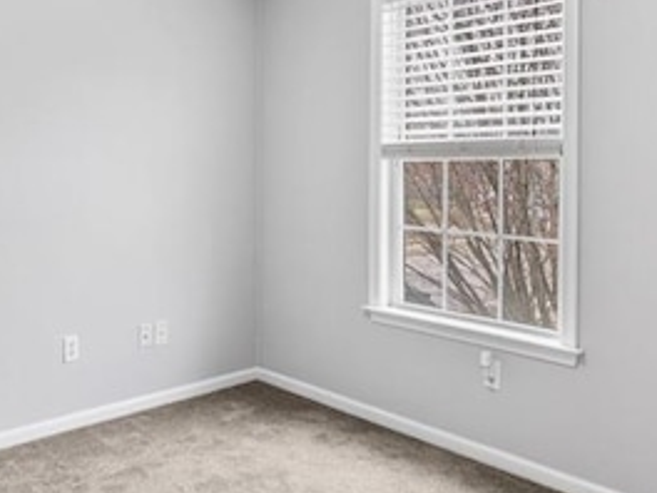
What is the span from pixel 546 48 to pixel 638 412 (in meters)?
1.40

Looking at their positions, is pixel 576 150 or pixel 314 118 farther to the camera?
pixel 314 118

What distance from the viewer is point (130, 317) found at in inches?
144

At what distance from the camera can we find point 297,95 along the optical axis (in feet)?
12.9

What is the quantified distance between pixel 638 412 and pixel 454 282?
3.11 ft

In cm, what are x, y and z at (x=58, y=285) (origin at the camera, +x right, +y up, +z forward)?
(-127, -18, 334)

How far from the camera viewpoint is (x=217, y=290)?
13.4 ft

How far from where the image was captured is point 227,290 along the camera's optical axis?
4124mm

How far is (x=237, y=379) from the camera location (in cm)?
422

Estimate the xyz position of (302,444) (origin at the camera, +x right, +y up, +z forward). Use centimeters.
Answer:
(-14, -88, 341)

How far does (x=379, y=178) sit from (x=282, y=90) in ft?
2.77

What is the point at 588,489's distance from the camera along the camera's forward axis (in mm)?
2963

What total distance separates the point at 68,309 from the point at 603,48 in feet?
8.36

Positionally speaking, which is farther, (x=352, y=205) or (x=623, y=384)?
(x=352, y=205)

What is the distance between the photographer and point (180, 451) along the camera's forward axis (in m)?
3.26

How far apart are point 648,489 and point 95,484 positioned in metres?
2.04

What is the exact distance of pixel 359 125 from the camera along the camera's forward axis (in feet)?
12.0

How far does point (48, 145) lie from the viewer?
10.6ft

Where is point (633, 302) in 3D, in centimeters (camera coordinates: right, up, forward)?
(108, -19, 280)

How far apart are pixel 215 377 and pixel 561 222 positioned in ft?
6.82

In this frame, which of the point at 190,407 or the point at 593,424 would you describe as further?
the point at 190,407
